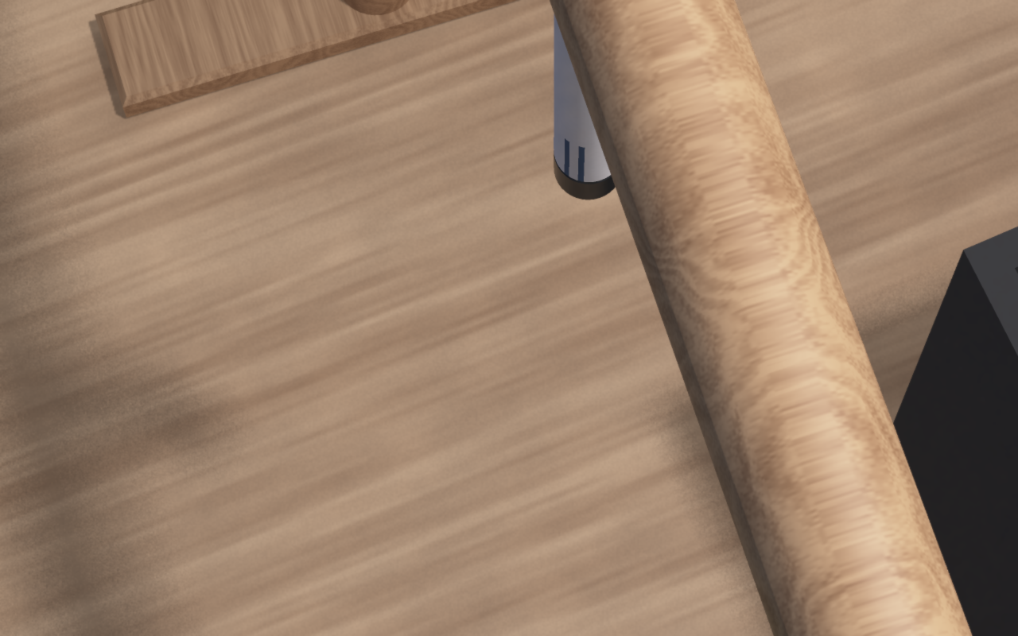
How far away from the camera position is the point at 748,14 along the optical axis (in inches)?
34.11

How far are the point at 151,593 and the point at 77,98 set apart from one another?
0.148 meters

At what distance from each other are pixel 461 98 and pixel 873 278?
0.128 metres

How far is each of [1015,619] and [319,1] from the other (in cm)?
28.3

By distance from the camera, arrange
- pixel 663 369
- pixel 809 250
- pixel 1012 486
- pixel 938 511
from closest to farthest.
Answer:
pixel 809 250
pixel 1012 486
pixel 938 511
pixel 663 369

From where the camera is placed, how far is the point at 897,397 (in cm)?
83.1

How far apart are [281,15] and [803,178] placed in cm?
15.6

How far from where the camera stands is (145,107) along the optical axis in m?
0.855

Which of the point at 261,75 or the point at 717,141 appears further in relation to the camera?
the point at 261,75

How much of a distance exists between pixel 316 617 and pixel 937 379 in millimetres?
214

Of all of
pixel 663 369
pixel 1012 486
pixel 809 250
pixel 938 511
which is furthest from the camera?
pixel 663 369

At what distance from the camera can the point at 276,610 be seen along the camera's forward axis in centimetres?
81.5

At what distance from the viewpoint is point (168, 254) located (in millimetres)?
847

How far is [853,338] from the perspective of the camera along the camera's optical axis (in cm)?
37.7

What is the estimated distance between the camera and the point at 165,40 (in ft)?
2.800

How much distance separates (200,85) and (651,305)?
143 mm

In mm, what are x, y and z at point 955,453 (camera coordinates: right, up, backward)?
(103, -31, -689)

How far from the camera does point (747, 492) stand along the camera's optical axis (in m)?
0.372

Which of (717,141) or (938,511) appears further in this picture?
(938,511)

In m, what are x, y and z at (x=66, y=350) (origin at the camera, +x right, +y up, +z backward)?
(-0.124, -0.009, -0.838)

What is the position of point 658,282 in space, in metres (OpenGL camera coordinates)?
(0.019, 0.005, -0.383)

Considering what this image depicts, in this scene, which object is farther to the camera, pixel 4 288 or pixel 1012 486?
pixel 4 288

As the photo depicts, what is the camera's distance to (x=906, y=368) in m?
0.834
